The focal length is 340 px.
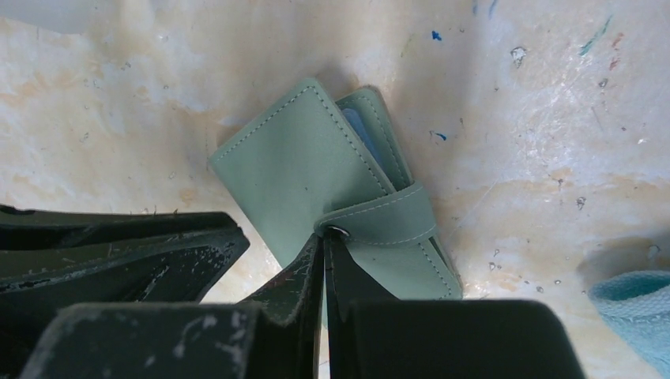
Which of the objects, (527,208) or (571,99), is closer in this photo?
(571,99)

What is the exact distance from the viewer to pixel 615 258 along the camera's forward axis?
0.124 meters

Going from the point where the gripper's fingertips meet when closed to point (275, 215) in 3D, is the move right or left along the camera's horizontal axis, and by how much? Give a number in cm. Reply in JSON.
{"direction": "left", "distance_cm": 2.2}

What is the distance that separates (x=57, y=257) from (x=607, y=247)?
19.0 centimetres

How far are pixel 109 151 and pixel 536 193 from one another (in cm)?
21.8

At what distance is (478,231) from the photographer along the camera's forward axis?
5.46 inches

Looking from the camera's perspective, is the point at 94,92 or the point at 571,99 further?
the point at 94,92

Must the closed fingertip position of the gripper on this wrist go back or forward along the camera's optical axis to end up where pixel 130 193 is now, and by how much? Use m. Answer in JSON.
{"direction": "forward", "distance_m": 0.058}

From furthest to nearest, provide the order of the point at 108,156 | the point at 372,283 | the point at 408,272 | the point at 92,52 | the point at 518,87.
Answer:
the point at 108,156
the point at 92,52
the point at 408,272
the point at 518,87
the point at 372,283

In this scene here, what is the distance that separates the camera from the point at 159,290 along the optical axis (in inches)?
5.29

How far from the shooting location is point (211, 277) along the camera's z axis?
0.491 ft

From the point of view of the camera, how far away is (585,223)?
0.401 feet

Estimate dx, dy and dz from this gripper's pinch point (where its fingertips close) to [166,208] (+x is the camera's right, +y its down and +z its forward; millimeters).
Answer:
(-96, -11, 53)

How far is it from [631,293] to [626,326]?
0.46 inches

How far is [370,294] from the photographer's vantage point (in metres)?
0.082

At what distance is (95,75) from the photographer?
0.564ft

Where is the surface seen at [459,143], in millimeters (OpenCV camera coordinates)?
(45, -18, 125)

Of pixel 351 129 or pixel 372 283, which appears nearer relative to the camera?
pixel 372 283

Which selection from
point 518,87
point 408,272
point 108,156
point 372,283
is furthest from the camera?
point 108,156

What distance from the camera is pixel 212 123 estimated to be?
0.525 ft

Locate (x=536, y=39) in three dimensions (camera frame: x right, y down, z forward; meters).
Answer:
(0.061, -0.046, 0.102)

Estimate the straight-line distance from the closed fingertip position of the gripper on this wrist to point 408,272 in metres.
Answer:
0.037

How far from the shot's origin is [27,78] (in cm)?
19.1

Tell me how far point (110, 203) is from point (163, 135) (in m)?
0.081

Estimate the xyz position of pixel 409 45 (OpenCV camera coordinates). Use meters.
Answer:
(0.025, -0.050, 0.115)

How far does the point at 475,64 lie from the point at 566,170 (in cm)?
4.8
